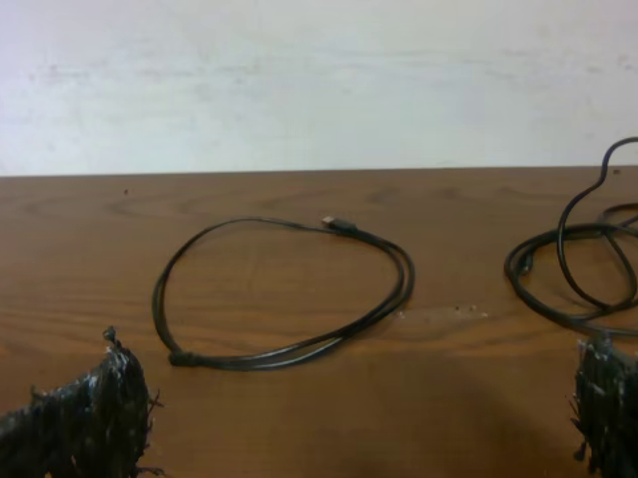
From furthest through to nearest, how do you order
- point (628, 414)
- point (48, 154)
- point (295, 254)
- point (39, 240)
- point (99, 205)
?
point (48, 154)
point (99, 205)
point (39, 240)
point (295, 254)
point (628, 414)

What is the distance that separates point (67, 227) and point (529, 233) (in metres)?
0.54

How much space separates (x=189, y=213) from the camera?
0.55 meters

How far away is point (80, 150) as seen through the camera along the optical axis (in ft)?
2.10

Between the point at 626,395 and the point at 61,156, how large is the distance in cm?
72.7

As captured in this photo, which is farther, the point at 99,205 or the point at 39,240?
the point at 99,205

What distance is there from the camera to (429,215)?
0.49 meters

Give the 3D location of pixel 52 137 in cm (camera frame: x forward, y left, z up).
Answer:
(63.2, 37.2, 14.3)

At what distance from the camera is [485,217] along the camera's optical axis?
1.560 feet

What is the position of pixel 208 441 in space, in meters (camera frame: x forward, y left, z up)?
(0.275, 0.069, -0.127)

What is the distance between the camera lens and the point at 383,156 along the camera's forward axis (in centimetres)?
60.0

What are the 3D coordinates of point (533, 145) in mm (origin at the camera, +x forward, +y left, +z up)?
(568, -295, 129)

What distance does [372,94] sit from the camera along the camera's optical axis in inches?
21.95

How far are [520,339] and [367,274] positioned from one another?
147 millimetres

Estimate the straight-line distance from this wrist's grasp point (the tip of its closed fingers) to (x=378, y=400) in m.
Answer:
0.21

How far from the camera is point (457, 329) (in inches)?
13.03

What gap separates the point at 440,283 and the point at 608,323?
5.33 inches

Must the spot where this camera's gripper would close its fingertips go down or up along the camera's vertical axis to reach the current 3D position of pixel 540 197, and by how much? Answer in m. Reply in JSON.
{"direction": "up", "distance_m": 0.086}

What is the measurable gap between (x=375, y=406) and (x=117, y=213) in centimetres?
43.3

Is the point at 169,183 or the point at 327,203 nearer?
the point at 327,203

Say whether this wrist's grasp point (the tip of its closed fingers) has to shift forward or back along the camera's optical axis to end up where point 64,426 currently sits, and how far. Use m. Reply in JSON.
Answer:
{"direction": "back", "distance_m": 0.019}

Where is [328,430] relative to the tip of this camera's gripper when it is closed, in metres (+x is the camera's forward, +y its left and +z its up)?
(0.176, 0.001, -0.086)

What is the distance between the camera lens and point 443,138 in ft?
1.90

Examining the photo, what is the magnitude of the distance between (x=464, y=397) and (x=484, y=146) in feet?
1.31

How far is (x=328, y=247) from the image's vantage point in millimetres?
452

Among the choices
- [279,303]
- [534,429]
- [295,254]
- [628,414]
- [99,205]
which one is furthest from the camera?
[99,205]

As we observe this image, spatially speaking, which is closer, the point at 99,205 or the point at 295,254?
the point at 295,254
